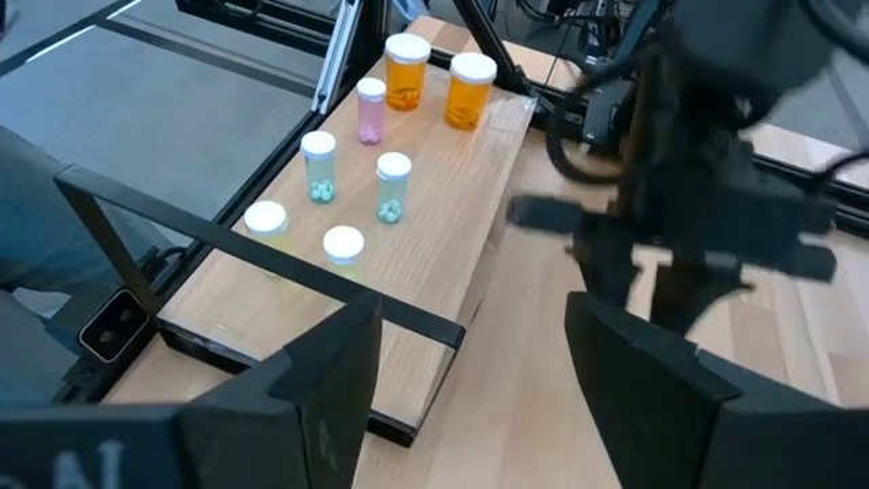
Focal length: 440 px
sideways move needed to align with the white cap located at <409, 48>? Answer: left: 36 mm
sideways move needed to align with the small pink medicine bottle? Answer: left: 68 mm
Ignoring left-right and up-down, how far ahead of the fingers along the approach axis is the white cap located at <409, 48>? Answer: ~385 mm
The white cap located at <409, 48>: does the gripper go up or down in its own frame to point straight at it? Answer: up
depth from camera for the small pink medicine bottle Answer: ~396 mm
